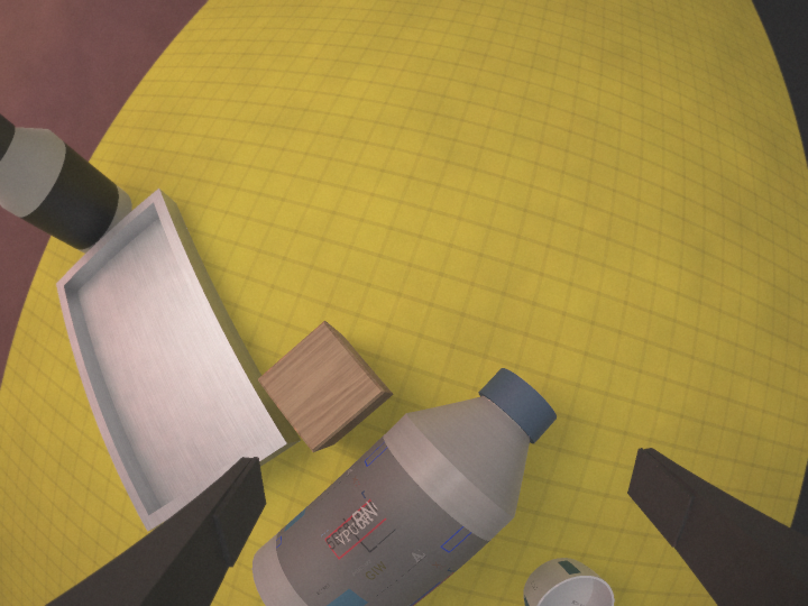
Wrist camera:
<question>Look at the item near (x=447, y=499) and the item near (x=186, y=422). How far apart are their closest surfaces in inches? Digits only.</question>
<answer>1</answer>
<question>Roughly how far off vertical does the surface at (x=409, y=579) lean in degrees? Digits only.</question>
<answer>63</answer>
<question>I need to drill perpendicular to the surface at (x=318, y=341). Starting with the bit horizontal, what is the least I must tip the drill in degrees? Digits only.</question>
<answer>90</answer>
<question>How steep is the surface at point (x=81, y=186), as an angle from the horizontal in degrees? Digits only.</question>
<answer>90</answer>
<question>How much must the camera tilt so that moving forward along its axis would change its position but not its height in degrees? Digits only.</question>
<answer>75</answer>
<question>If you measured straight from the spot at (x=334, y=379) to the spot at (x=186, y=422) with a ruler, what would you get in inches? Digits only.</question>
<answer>4</answer>
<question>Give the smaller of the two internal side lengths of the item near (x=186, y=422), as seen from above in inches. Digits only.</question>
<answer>3</answer>
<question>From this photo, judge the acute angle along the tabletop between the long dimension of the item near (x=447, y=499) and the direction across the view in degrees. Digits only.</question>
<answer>45</answer>
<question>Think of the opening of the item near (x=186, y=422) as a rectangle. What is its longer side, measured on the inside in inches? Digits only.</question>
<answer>6</answer>
